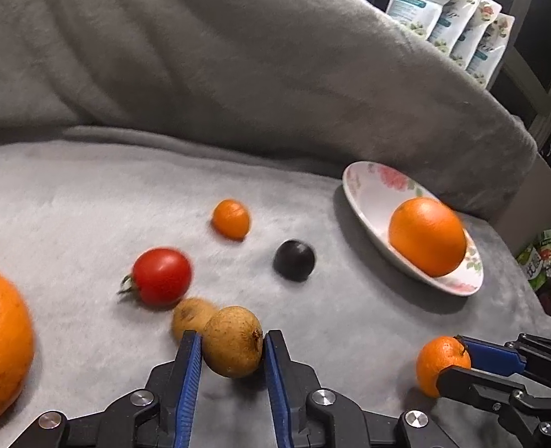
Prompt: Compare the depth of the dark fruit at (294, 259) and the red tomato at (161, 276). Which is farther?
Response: the dark fruit

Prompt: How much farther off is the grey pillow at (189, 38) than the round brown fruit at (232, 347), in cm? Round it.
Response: approx. 10 cm

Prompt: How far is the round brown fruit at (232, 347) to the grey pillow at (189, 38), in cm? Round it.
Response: approx. 23 cm

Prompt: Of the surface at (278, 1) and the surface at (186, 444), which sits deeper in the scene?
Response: the surface at (278, 1)

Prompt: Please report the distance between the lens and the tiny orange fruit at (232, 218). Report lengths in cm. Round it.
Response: approx. 21 cm

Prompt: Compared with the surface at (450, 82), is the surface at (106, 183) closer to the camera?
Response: yep

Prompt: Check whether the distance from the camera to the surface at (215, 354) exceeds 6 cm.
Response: yep

